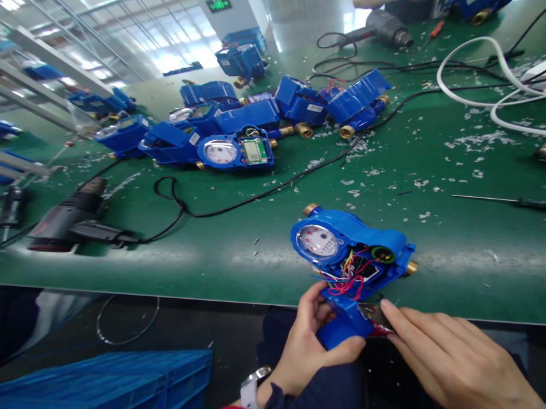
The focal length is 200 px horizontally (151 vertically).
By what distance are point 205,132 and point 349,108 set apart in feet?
1.109

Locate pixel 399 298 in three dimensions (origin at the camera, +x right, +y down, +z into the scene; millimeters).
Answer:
(171, 171, 237)

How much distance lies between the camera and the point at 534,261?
0.196 metres

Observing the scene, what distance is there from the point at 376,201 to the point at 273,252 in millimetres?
220

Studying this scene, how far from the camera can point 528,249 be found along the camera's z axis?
0.671ft

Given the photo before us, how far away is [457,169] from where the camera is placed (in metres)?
0.302

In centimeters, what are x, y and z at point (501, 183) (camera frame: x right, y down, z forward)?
(37.6, -4.7, 26.0)

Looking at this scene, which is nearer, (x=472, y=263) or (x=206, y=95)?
(x=472, y=263)

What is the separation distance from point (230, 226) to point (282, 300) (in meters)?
0.209

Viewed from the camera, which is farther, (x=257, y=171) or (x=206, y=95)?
(x=206, y=95)

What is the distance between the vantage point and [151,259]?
17.76 inches

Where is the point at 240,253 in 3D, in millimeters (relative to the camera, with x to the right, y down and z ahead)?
(-56, 118, 379)

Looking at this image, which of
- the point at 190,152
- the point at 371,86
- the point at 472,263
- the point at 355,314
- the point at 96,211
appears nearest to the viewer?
the point at 355,314

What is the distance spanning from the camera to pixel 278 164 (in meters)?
0.481

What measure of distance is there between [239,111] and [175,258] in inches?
16.79

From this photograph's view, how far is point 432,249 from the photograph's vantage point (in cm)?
25.2

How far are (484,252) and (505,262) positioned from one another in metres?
0.026

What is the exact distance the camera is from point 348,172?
38.8cm

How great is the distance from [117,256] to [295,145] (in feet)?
1.684

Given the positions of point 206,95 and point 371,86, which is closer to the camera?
point 371,86

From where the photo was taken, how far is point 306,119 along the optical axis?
465 mm

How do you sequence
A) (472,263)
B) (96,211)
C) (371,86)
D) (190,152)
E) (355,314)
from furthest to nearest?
(96,211) > (190,152) > (371,86) > (472,263) > (355,314)

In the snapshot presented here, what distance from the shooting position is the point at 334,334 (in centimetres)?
20.8
